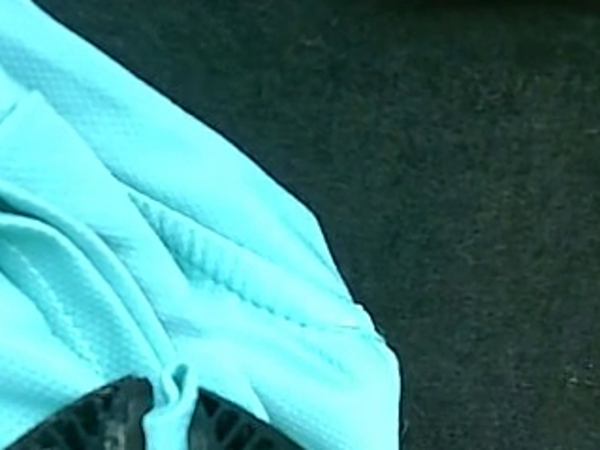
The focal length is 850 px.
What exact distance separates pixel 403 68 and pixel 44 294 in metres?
0.079

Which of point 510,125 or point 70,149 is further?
point 510,125

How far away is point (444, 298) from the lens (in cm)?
17.8

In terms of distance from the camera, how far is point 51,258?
13.7cm

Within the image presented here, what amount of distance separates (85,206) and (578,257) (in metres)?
0.099

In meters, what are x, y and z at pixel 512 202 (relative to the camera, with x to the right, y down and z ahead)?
(0.041, -0.004, 0.175)

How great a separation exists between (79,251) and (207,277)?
2.3 cm

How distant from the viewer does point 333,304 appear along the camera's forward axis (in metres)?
0.149

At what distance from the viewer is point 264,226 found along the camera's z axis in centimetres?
14.8

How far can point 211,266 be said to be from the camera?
14.6cm

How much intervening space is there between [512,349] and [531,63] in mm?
57

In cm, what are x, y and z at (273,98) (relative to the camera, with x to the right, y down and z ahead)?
(-0.5, -2.4, 16.5)

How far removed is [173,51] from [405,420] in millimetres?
90

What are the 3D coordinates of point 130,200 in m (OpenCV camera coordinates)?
(-0.029, -0.004, 0.143)

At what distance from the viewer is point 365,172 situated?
0.170 m

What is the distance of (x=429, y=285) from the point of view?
6.97 inches

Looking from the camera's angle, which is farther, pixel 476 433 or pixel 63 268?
pixel 476 433

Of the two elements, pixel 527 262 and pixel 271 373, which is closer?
pixel 271 373

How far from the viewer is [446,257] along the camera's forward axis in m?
0.176

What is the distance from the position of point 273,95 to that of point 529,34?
0.158 feet

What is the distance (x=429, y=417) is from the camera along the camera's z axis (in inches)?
7.27
